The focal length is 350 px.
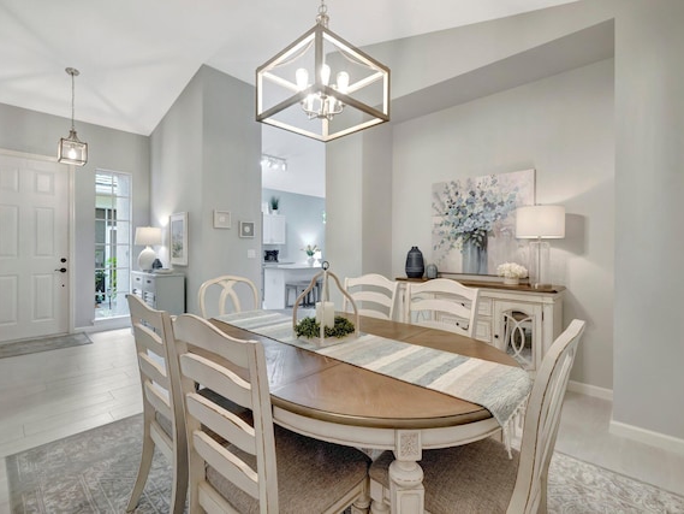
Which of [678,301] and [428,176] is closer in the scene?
[678,301]

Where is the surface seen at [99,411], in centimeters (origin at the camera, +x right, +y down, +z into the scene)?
(-175, 111, 244)

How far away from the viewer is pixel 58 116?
4.41m

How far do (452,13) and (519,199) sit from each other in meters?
1.61

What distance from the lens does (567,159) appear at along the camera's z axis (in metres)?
2.91

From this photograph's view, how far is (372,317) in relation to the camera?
2210mm

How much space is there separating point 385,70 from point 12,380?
3.91 m

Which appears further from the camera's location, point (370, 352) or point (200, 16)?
point (200, 16)

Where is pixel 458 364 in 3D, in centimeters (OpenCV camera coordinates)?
(44, 40, 131)

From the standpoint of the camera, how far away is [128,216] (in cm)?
508

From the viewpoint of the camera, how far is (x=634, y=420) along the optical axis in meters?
2.18

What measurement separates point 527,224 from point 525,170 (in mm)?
670

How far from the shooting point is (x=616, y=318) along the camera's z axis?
225cm

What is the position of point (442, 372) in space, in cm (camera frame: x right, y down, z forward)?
(36, 41, 123)

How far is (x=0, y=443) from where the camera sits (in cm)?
203

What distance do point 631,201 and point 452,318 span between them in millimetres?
1342

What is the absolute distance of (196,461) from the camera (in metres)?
1.13

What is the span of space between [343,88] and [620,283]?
6.86 ft

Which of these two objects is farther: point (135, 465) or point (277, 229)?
point (277, 229)

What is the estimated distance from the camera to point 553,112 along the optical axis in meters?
2.98

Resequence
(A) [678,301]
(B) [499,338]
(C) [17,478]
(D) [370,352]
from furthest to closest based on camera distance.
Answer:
(B) [499,338] > (A) [678,301] > (C) [17,478] > (D) [370,352]

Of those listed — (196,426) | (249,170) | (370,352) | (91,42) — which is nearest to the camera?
(196,426)

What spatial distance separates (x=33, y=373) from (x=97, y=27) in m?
3.30
